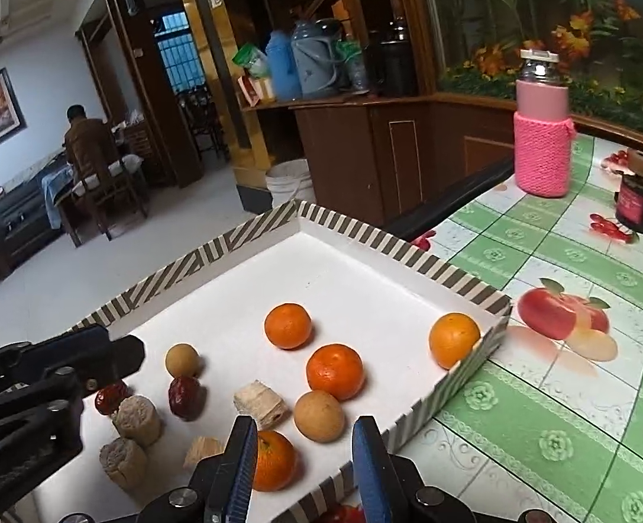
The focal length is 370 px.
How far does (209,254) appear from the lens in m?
0.306

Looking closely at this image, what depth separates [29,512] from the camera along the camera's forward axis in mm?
134

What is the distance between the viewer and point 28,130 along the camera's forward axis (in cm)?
326.2

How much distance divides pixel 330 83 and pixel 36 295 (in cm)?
262.9

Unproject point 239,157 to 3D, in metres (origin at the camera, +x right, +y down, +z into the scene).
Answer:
(-0.500, -0.675, 2.221)

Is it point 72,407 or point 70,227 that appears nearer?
point 72,407

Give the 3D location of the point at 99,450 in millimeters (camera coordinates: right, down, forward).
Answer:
(-146, 117, 182)

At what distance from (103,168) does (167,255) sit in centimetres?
117.1

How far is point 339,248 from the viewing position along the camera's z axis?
1.053 feet

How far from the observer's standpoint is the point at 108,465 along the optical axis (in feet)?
0.513

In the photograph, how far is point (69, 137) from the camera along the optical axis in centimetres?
235.7

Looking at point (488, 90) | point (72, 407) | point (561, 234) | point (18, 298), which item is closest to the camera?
point (72, 407)

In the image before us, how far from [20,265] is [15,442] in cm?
446.7

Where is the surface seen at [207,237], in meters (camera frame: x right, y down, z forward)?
(-0.719, -0.171, 2.264)

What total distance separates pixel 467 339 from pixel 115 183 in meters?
3.178

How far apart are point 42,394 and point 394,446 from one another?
15.7cm

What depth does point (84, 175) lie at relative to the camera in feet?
8.240

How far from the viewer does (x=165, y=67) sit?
2.989 metres

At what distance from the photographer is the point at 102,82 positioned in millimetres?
3589

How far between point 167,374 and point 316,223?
184 millimetres

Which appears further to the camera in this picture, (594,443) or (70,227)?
(70,227)

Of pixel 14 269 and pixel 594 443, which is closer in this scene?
pixel 594 443

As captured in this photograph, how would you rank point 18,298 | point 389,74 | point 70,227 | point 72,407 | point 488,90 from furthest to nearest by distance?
point 70,227 → point 18,298 → point 389,74 → point 488,90 → point 72,407
